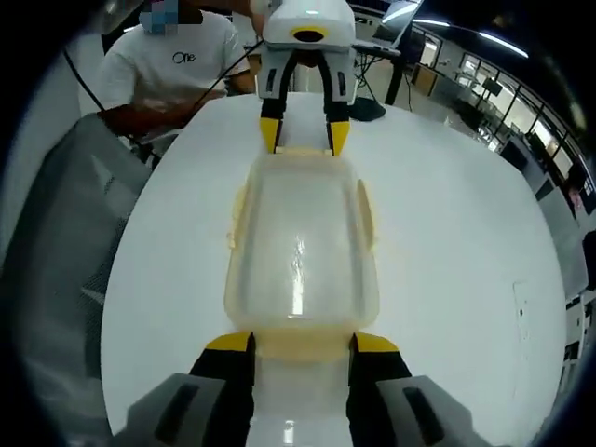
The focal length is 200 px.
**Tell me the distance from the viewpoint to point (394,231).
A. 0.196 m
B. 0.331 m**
A

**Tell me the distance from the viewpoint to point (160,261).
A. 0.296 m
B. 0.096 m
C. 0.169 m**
C

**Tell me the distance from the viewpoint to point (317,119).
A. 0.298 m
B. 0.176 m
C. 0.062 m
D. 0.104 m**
A

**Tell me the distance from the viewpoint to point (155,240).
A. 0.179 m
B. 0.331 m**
A

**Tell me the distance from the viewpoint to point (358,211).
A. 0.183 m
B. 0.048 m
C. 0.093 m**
A

